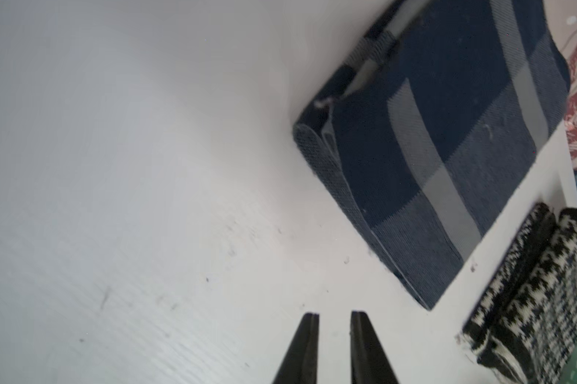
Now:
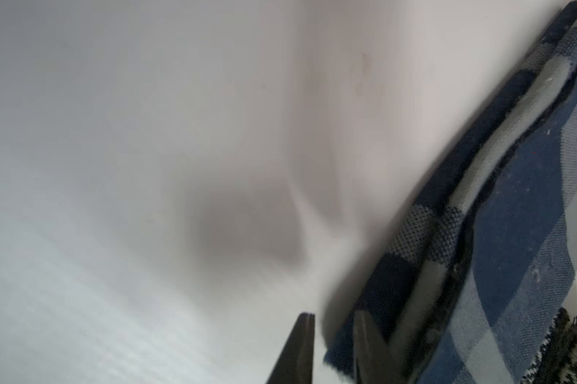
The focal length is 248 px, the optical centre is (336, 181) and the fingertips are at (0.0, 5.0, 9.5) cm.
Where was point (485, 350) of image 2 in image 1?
[442, 184]
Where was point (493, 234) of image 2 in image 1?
[428, 70]
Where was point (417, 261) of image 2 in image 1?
[357, 65]
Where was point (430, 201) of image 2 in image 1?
[370, 34]
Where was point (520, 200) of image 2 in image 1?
[453, 47]
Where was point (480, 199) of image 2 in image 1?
[408, 30]
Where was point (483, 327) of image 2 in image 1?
[435, 160]
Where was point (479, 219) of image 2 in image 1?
[406, 39]
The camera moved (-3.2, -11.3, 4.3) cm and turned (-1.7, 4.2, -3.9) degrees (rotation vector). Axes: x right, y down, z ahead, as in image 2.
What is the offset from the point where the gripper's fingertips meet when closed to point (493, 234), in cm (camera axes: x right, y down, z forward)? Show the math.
In image 1: (428, 70)
Lens distortion: small
Corrected for the turn = (428, 70) rotated by (1.7, -4.2, 3.9) degrees = (416, 70)
Parallax in y = 70 - 234 = -164 px
Pixels from centre = 70 - 181 = -111 px
Depth = (focal length * move down - pixels from centre * move ahead) / parallax = (248 * (-11.3) - (-111) * 4.3) / (-164) = (-2802.4 - (-477.3)) / (-164) = -2325.1 / (-164) = 14.2 cm
Right of the camera: about 9.1 cm
Down from the camera: about 2.8 cm
From the fingertips = (right, down, depth) - fingertips = (9.1, 2.8, 14.2) - (0.0, 5.0, 9.5) = (9.1, -2.2, 4.7) cm
Between the fingers? no
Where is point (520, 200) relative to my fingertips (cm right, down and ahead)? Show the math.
In image 1: (453, 47)
Lens distortion: small, but non-square pixels can throw off triangulation
Estimated depth: about 16.0 cm
Right of the camera = (x - centre x) * depth / focal length = (520 - 336) * 16.0 / 248 = 11.9 cm
Down from the camera = (y - centre y) * depth / focal length = (200 - 181) * 16.0 / 248 = 1.2 cm
From the fingertips = (right, down, depth) - fingertips = (11.9, 1.2, 16.0) - (0.0, 5.0, 9.5) = (11.9, -3.8, 6.5) cm
Between the fingers? no
